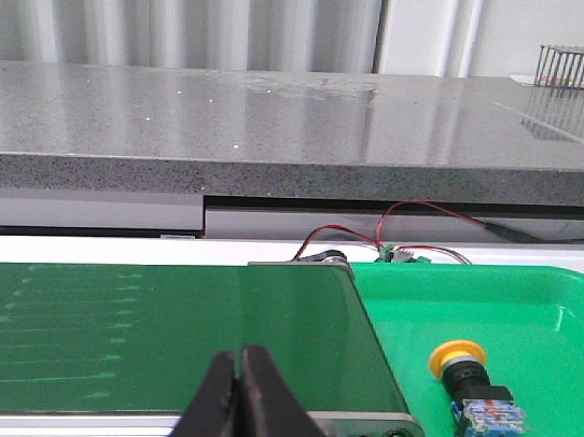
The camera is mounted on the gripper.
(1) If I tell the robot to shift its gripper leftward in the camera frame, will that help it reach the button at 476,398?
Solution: no
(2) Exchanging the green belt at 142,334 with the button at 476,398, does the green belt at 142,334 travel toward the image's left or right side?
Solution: right
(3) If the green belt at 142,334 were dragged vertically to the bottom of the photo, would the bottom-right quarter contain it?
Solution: no
